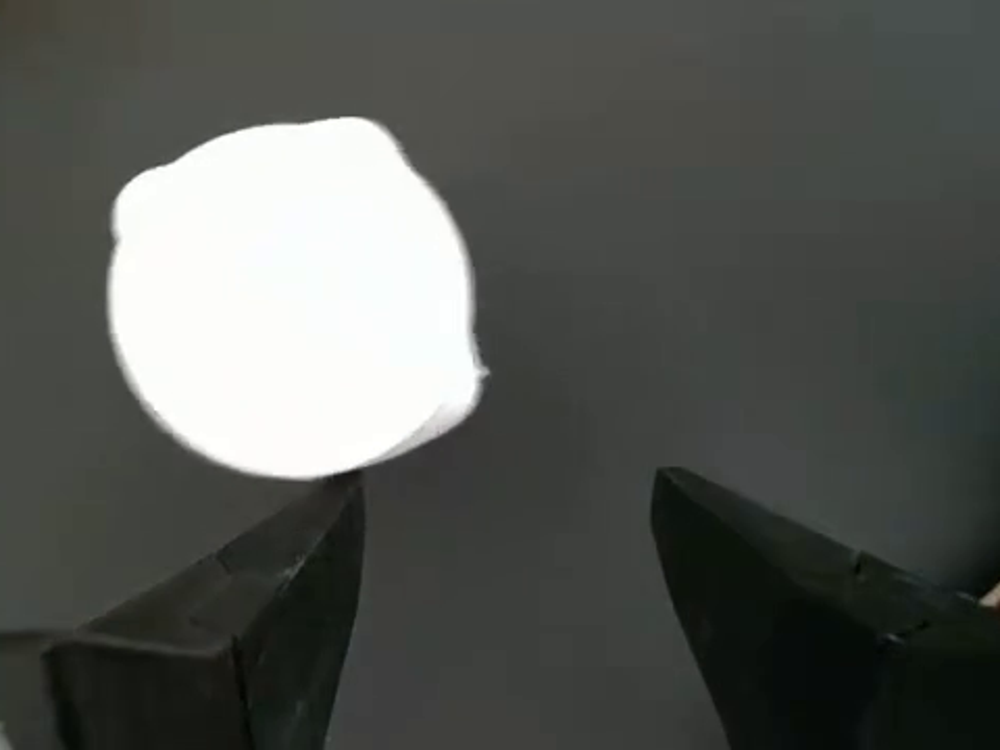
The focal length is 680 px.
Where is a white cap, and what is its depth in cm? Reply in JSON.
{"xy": [294, 269], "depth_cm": 7.7}
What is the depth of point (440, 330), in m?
0.08
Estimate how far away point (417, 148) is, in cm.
15.4
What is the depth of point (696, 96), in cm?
15.6
